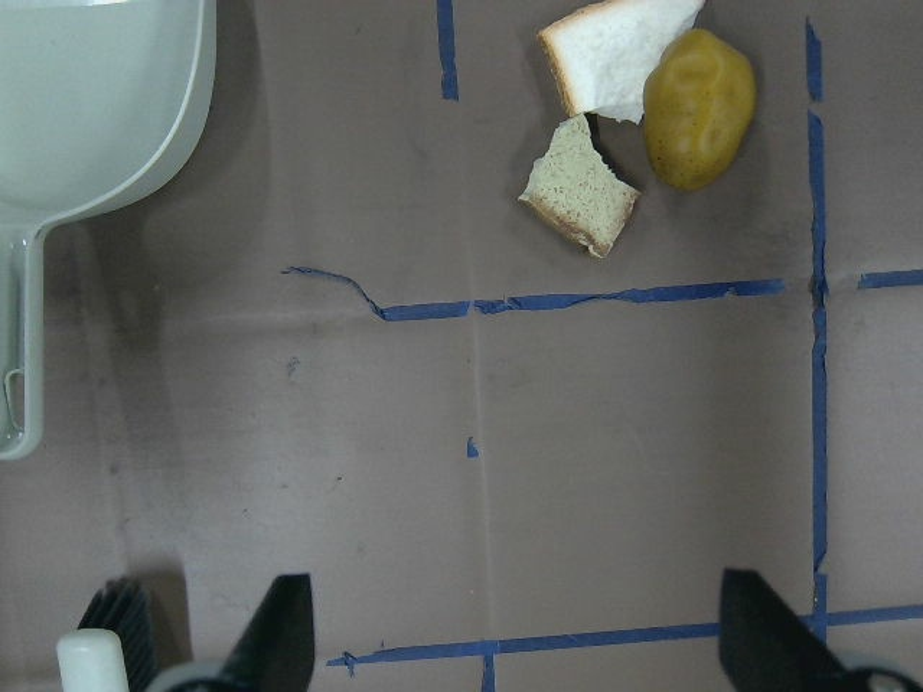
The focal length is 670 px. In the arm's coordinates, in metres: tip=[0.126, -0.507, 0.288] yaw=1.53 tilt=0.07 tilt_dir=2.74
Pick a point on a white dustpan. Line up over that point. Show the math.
White dustpan: at (104, 80)
Where the gripper would land: (472, 413)
Offset right in the image ≈ -0.230 m
Offset up in the image ≈ 0.222 m
Image right, in the arm's axes = (cos(yaw), sin(yaw)) = (cos(1.53), sin(1.53)) = (0.041, 0.999)
Image up, in the arm's axes = (-sin(yaw), cos(yaw)) = (-0.999, 0.041)
Move = offset right * image right + offset up * image up = -0.230 * (0.041, 0.999) + 0.222 * (-0.999, 0.041) = (-0.231, -0.221) m
Target = tip + move = (0.126, -0.507) + (-0.231, -0.221) = (-0.105, -0.728) m
Distance to move = sqrt((-0.231)^2 + (-0.221)^2) = 0.320 m
Lined up before moving (within 0.02 m)? 0.320 >= 0.02, so no
